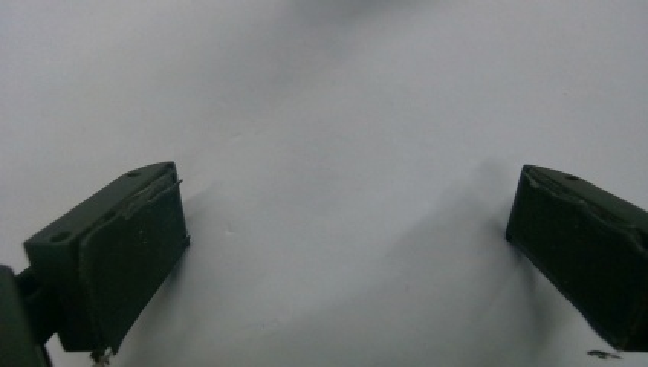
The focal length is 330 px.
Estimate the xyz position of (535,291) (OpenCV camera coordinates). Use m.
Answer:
(0.059, 0.030, 0.091)

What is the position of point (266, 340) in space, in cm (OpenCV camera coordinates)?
(-1.5, 4.0, 8.5)

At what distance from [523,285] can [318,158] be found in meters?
0.069

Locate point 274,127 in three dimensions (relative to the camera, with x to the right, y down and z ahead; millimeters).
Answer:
(-16, -19, 110)

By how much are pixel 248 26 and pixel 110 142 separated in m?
0.066

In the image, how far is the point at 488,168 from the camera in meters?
0.106

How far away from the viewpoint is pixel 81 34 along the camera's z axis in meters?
0.125

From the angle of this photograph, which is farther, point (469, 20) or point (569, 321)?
point (469, 20)

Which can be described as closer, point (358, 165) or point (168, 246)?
point (168, 246)

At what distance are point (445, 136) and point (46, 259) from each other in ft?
0.347

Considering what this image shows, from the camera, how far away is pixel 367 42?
12.6 centimetres

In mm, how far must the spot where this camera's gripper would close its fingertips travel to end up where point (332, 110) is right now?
28

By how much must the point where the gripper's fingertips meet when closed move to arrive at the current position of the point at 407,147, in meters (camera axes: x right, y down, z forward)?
(0.017, -0.014, -0.003)

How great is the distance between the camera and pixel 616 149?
0.361ft

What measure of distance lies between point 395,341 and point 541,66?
0.370 ft

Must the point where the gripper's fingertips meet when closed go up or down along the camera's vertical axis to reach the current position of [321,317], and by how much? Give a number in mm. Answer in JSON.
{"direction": "down", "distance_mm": 33}

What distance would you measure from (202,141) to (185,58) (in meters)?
0.037

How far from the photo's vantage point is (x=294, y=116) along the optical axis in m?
0.112

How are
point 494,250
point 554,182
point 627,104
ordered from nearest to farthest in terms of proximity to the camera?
point 554,182
point 494,250
point 627,104

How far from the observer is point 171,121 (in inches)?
4.33

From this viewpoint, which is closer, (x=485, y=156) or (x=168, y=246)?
(x=168, y=246)

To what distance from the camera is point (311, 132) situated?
11.0 centimetres

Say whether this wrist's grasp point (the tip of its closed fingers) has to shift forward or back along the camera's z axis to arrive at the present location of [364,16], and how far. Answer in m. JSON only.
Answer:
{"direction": "forward", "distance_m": 0.020}

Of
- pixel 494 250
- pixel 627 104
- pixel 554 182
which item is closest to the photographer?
pixel 554 182

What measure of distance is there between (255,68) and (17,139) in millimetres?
80

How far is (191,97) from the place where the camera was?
0.114 m

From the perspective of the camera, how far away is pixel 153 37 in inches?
4.91
